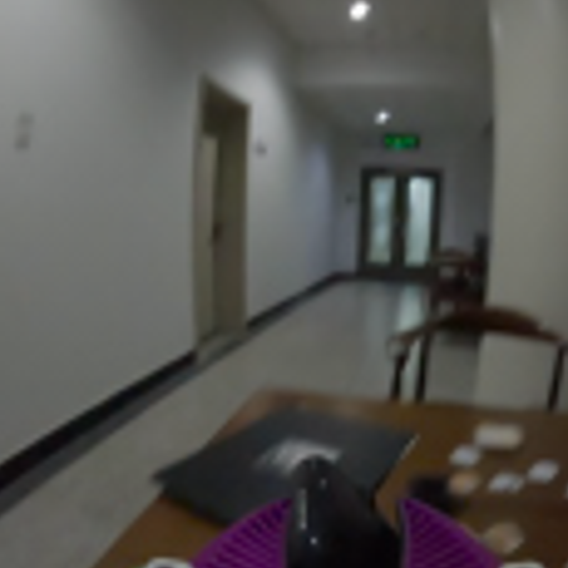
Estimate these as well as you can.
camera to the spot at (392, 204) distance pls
Approximately 6.82 meters.
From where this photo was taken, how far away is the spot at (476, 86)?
Approximately 3.97 meters.
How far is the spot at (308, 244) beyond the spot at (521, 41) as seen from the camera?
Approximately 4.45 meters.
